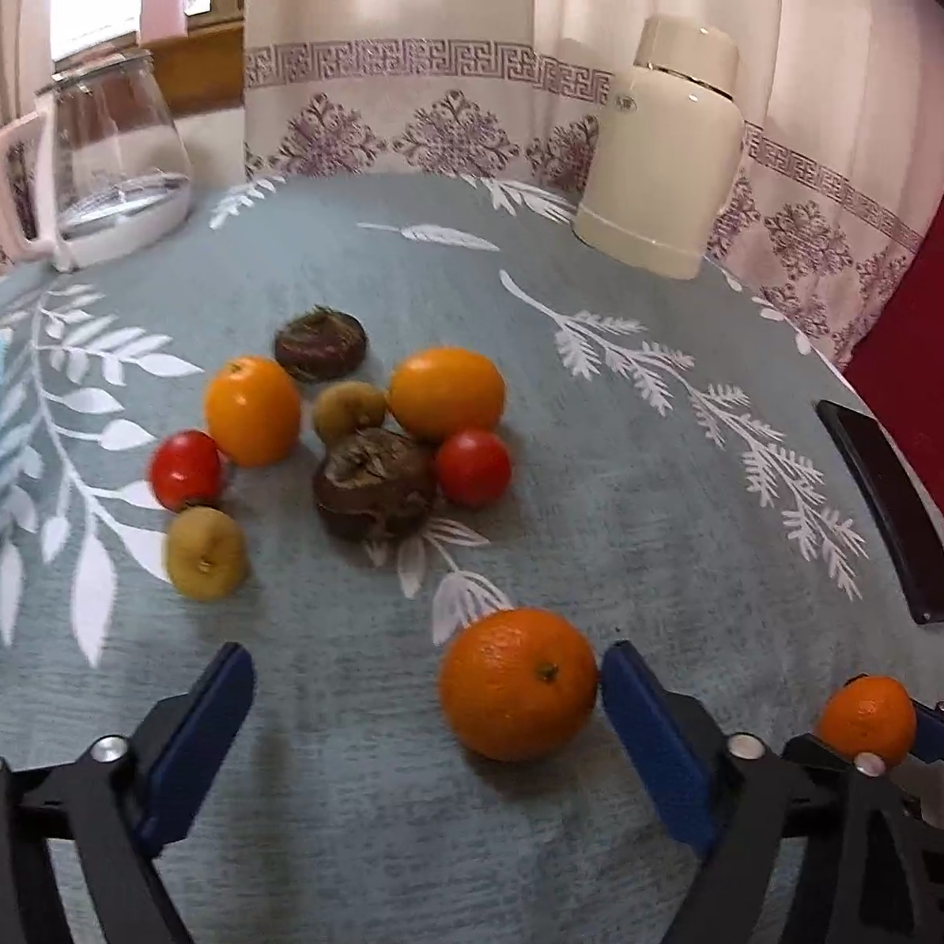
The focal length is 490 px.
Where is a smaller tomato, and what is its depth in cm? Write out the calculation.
Position in the image: (474, 466)
Opposite edges: (473, 429), (473, 506)
Apparent size = 506 - 429 = 77 px
Actual size: about 2.5 cm
Depth = focal length * actual size / apparent size = 490 * 2.5 / 77 = 15.9 cm
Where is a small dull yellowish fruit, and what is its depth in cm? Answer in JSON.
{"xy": [206, 558], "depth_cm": 12.7}
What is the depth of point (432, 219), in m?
0.341
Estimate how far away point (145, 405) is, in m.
0.191
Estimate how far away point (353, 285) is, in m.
0.259
